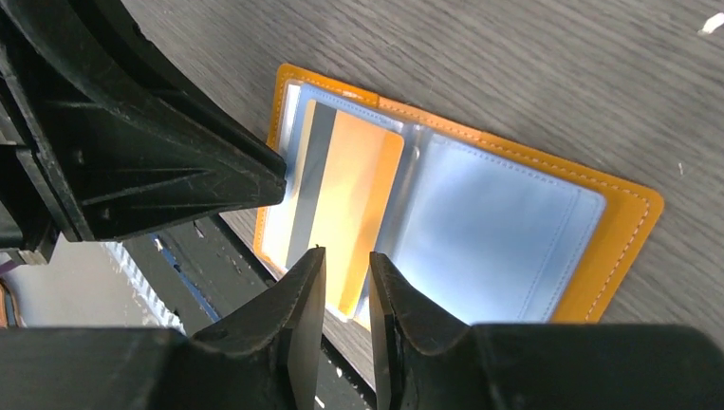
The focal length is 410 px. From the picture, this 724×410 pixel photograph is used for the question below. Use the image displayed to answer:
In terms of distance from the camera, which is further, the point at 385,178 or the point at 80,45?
the point at 385,178

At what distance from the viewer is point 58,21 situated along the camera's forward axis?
109 millimetres

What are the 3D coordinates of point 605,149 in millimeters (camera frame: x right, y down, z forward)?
(75, -17, 127)

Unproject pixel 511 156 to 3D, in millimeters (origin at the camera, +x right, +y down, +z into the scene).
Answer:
(51, -17, 140)

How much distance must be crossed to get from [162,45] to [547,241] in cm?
24.4

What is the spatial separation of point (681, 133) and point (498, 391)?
0.392ft

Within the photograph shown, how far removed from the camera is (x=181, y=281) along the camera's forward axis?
286 millimetres

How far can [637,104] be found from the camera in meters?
0.121

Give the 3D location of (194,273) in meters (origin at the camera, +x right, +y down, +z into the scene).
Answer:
(-0.118, 0.048, 0.282)

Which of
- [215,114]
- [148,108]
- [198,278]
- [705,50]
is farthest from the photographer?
[198,278]

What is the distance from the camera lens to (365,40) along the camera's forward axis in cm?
16.8

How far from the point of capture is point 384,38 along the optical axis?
163mm

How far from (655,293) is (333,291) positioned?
0.407 ft

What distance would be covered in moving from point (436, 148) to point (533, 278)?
0.056 metres

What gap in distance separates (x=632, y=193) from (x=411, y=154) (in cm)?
7.2

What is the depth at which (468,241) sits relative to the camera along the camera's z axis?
0.151m

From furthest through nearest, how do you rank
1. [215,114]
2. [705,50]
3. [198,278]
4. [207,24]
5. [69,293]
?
[69,293], [198,278], [207,24], [215,114], [705,50]

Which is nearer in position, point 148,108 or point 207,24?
point 148,108

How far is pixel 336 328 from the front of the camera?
0.691 feet

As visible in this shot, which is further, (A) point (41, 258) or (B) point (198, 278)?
(B) point (198, 278)

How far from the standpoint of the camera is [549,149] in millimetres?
136

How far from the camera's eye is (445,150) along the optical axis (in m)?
0.150

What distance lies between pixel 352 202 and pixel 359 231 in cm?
1.3
